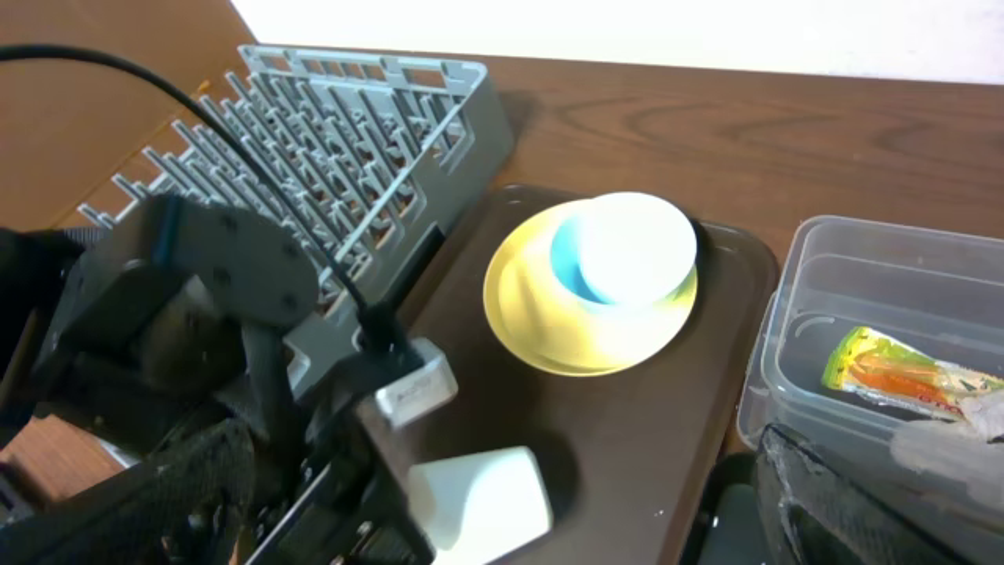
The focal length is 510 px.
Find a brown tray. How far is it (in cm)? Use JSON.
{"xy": [622, 432], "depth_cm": 38.2}
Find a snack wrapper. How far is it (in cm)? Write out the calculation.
Pixel: (880, 369)
Opposite edges: (905, 407), (923, 353)
Apparent size = √((923 - 905)² + (407 - 353)²) = 57 px
True size ≈ 3.7 cm
Distance from the camera = focal length · true size / apparent size = 510 · 3.7 / 57 = 33.1 cm
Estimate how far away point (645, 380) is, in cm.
40.0
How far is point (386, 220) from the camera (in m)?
0.48
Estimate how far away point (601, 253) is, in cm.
46.9
